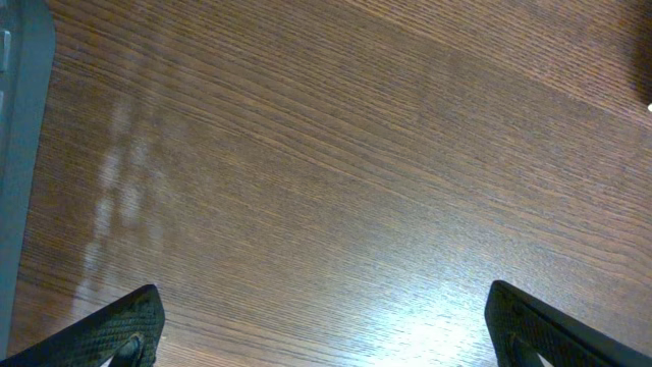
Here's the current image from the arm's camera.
- Pixel (558, 210) and the grey basket wall located at (20, 153): which of them is farther from the lens?
- Between pixel (558, 210) and the grey basket wall located at (20, 153), the one lying at greater depth is pixel (558, 210).
- Pixel (395, 339) and pixel (261, 34): which of them is farther from the lens?
- Between pixel (395, 339) and pixel (261, 34), the one lying at greater depth is pixel (395, 339).
- Looking at this photo, what's the depth of pixel (405, 217) in inches?
- The z-distance from the camera to pixel (405, 217) is 9.6 in.
- pixel (419, 336) further than 20 in from cam
- No
- Tell me the distance between the camera and pixel (376, 269). Report lengths in inches.
- The depth of pixel (376, 269) is 9.9 in.
- Given 20 in, is pixel (237, 269) nearer the camera than that?
- Yes
